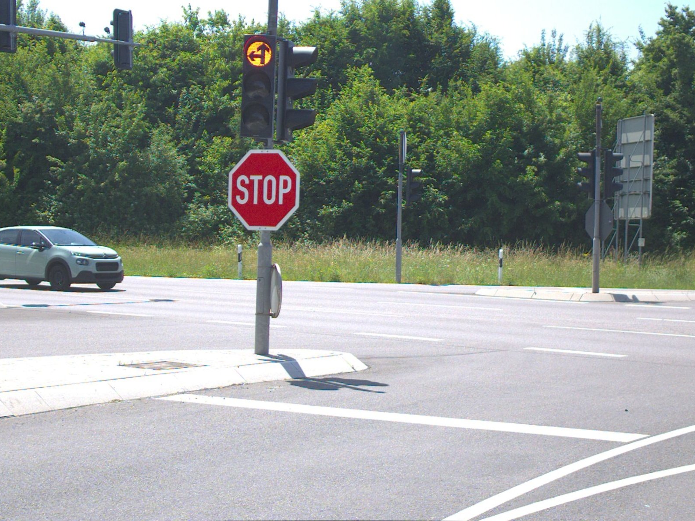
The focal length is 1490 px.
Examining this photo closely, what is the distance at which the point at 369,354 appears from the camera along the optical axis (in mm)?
19039

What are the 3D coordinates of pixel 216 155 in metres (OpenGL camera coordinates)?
(-5.64, 4.48, -63.90)

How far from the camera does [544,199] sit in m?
58.5

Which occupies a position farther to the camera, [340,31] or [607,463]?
[340,31]

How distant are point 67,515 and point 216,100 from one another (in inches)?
2382

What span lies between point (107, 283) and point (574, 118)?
2898cm

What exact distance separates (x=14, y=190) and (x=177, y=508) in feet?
179

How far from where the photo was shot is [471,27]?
227ft

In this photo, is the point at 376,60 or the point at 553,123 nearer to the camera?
the point at 553,123

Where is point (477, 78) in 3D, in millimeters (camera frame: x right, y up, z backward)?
(5871, 8175, -67363)

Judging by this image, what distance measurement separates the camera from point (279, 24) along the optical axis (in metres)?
70.0

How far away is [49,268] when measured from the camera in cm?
3508

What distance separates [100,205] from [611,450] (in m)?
51.7

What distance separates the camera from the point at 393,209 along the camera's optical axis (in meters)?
58.3

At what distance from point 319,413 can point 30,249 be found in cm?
2383

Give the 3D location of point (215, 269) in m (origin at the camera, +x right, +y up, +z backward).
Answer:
(-3.96, -0.26, -44.57)

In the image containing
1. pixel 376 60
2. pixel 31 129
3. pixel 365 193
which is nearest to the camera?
pixel 365 193

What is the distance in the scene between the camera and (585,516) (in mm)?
8267

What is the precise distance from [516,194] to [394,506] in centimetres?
5236

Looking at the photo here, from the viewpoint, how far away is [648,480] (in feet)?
31.8

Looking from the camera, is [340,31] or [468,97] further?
[340,31]

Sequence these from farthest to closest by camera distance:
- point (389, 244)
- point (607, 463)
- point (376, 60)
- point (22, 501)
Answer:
point (376, 60), point (389, 244), point (607, 463), point (22, 501)

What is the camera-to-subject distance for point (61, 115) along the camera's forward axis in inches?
2489
